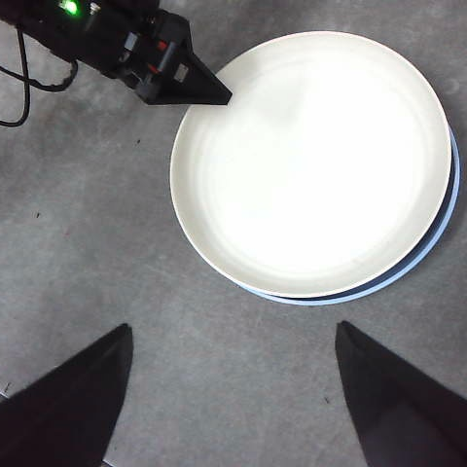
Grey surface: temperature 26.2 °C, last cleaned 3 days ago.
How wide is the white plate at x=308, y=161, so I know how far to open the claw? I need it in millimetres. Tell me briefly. The white plate at x=308, y=161: about 208 millimetres.
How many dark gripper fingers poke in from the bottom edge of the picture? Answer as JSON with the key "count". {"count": 2}
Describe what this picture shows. A white plate rests on top of a blue one on a grey surface, with a black robotic gripper reaching to its edge from the upper left and two dark fingers at the bottom.
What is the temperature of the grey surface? The grey surface's temperature is 26.2 °C.
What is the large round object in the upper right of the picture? It is a white plate or shallow dish.
